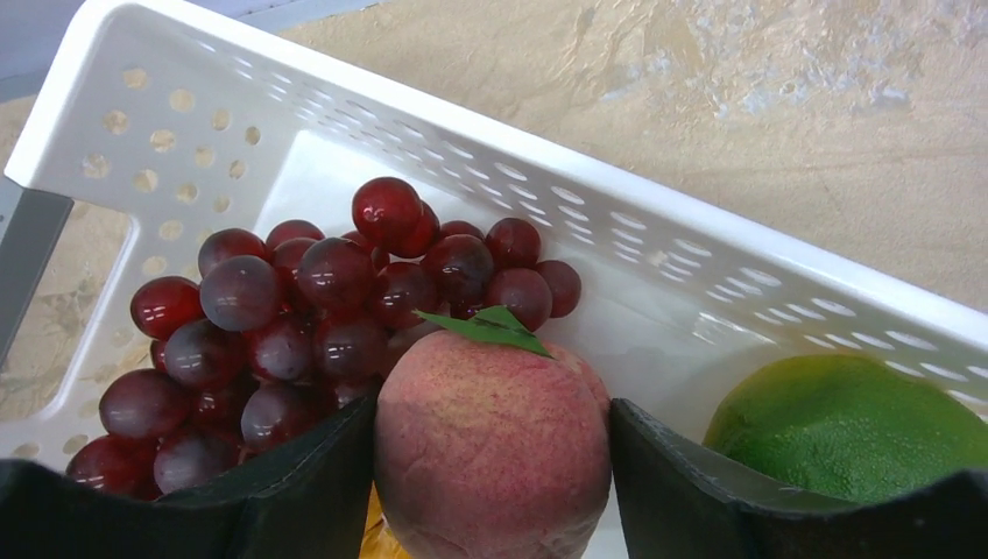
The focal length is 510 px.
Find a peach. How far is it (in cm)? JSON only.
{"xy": [492, 457], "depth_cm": 10.5}
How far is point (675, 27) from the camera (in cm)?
18.3
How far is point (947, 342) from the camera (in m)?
0.09
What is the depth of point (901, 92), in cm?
16.4
